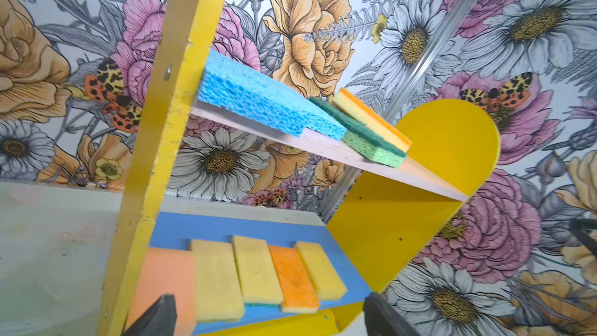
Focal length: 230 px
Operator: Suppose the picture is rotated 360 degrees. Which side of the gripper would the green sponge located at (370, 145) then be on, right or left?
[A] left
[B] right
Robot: B
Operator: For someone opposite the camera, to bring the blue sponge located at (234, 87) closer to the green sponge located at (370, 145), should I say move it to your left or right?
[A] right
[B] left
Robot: B
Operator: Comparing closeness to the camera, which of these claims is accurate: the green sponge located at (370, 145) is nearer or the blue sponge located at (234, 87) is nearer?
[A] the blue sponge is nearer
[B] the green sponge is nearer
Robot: A
